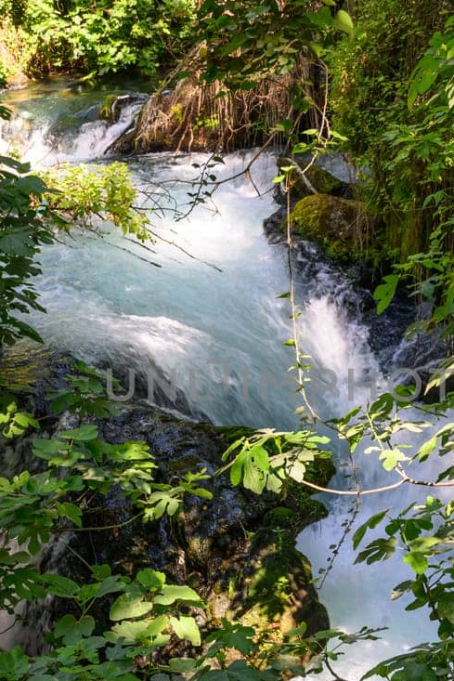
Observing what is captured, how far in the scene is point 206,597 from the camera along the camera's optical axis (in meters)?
3.69

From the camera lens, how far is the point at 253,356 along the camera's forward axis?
564cm

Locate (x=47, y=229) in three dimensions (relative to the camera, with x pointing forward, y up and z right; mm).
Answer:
(2343, 343, -551)

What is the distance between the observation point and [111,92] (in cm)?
1053

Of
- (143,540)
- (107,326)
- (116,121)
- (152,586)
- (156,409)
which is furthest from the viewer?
(116,121)

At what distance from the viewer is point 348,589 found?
426 cm

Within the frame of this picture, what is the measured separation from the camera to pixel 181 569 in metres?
3.72

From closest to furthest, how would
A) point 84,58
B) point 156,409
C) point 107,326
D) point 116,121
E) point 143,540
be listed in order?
point 143,540
point 156,409
point 107,326
point 116,121
point 84,58

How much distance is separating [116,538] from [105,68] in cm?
880

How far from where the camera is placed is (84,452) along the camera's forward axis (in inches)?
82.5

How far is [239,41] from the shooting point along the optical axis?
75.0 inches

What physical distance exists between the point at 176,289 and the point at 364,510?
254cm

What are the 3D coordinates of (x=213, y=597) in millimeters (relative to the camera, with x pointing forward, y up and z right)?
(3687, -1362, -64)

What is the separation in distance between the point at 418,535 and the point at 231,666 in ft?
1.55

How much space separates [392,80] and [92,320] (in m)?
3.03

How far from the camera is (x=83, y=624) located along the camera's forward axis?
5.46 ft

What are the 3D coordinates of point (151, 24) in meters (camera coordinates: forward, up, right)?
(10.58, 4.47, -1.01)

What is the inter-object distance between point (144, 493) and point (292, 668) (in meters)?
0.97

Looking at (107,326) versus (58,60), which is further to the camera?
(58,60)

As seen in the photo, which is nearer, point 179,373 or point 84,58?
point 179,373

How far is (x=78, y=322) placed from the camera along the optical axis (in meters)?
5.19

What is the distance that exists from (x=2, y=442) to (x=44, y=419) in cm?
35

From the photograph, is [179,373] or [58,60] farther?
[58,60]
